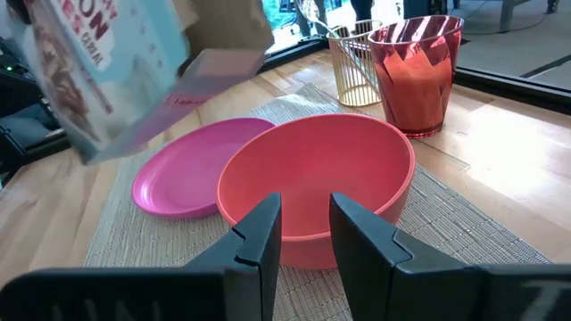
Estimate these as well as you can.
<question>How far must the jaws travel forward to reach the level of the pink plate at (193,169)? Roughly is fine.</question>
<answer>276 mm</answer>
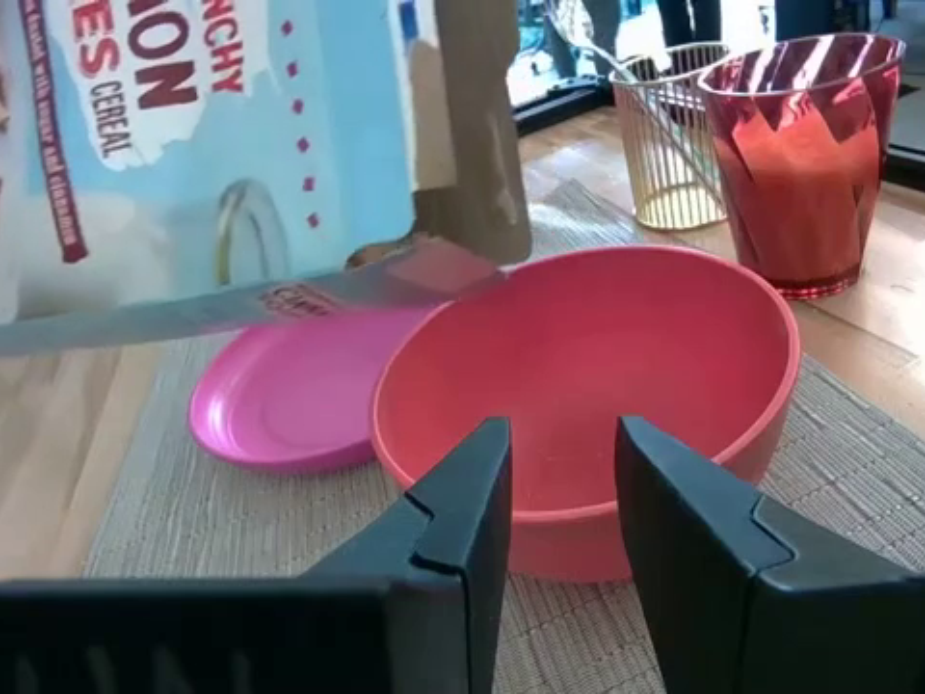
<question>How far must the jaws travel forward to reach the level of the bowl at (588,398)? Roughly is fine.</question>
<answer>170 mm</answer>
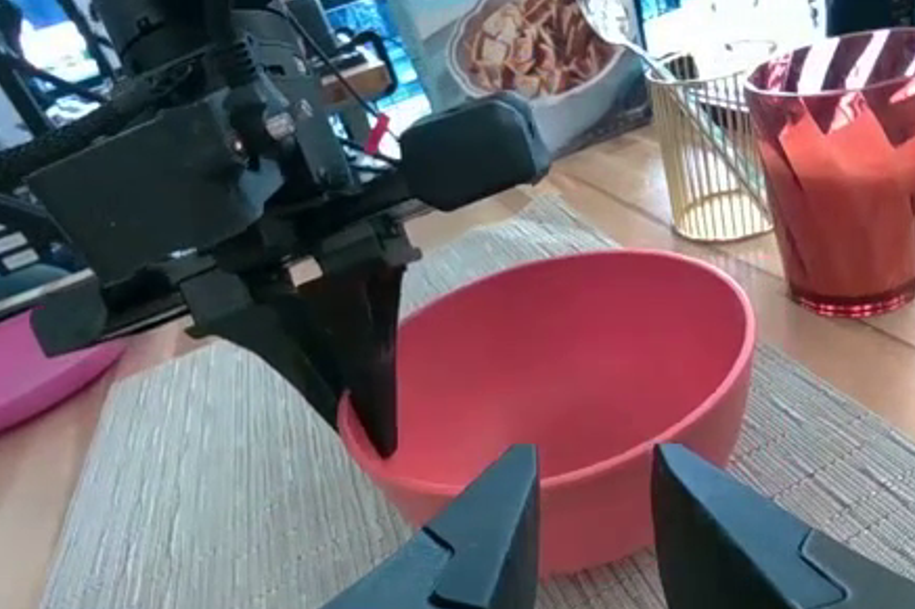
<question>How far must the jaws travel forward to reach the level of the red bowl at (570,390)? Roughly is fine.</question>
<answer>190 mm</answer>
